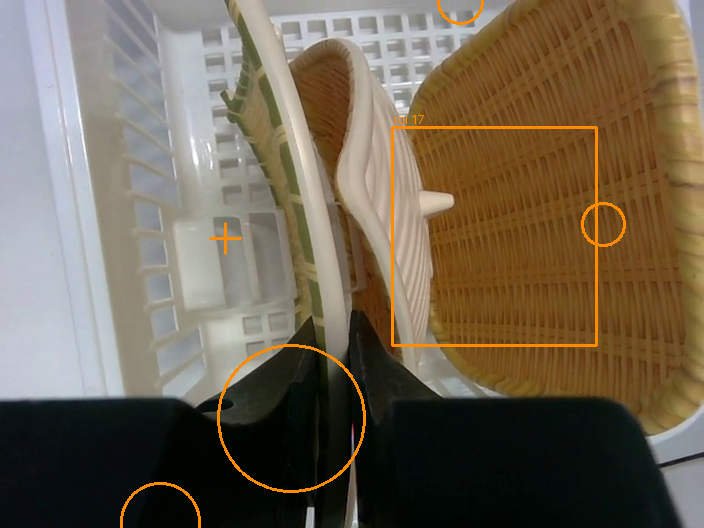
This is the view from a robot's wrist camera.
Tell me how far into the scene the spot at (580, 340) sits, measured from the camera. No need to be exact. 20cm
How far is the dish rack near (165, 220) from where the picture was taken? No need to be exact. 26cm
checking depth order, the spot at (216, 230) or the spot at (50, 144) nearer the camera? the spot at (50, 144)
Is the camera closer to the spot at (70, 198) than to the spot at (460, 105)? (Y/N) Y
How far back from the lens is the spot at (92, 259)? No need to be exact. 19cm
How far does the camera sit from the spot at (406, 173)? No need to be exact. 16cm
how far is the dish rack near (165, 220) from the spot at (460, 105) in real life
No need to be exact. 19cm
